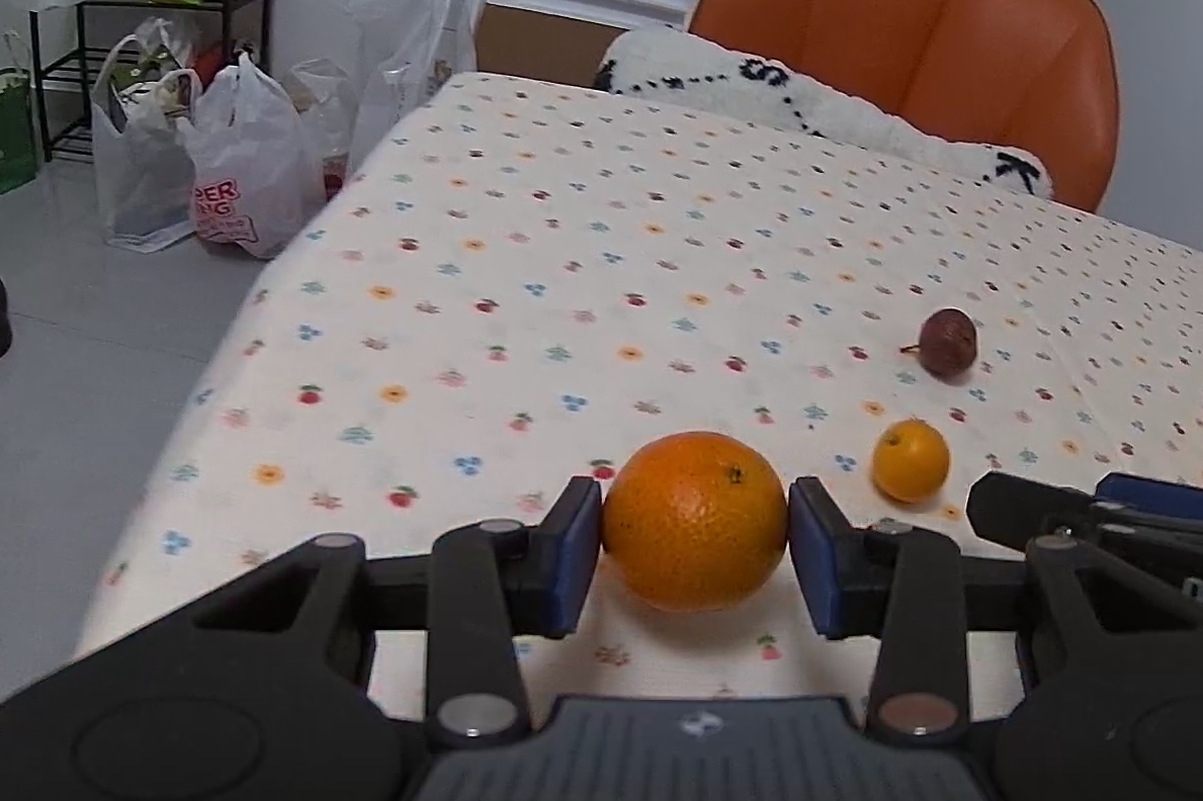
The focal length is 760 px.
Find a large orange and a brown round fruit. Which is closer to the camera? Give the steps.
Large orange: at (692, 527), depth ~ 13.9 cm
Brown round fruit: at (945, 349), depth ~ 27.9 cm
Depths: 13.9 < 27.9
Closer: large orange
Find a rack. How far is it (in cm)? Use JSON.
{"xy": [79, 62], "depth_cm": 132.3}
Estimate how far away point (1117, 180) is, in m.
1.409
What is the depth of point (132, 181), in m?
1.147
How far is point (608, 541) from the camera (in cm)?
14.7
